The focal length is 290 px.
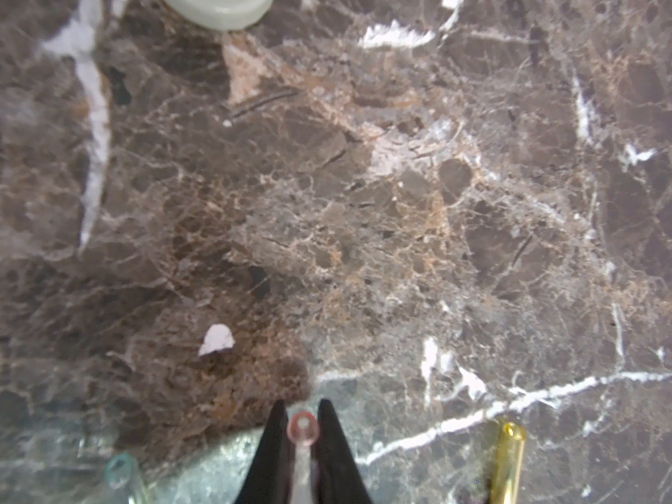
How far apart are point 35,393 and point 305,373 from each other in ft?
0.250

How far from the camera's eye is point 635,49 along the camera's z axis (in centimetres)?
16.0

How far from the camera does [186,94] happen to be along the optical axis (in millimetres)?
76

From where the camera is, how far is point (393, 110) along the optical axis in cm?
10.6

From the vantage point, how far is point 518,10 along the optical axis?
0.410ft

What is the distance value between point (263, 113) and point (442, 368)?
4.58 inches

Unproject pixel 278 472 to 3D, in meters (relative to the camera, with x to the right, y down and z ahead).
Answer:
(-0.013, 0.046, 0.064)

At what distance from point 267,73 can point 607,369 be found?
0.742 ft

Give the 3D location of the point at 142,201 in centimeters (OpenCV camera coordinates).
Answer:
(-5.3, -1.3, 7.5)

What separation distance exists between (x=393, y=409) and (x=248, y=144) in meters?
0.107

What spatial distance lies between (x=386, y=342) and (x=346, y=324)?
1.9 centimetres

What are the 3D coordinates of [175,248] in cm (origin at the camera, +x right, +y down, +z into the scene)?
(-4.7, -0.1, 8.0)

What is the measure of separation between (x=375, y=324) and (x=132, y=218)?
0.285ft

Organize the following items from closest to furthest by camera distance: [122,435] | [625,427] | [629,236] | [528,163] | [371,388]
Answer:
1. [122,435]
2. [371,388]
3. [528,163]
4. [629,236]
5. [625,427]

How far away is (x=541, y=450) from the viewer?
166 millimetres

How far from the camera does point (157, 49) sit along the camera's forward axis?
7.2 cm

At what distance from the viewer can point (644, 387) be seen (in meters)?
0.203

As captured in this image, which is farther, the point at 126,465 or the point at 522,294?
the point at 522,294

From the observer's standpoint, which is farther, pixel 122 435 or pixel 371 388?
pixel 371 388

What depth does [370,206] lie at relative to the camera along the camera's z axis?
10.6 centimetres

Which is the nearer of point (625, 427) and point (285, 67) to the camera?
point (285, 67)

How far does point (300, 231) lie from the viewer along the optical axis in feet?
0.313

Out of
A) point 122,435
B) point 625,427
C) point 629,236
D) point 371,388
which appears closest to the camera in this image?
point 122,435
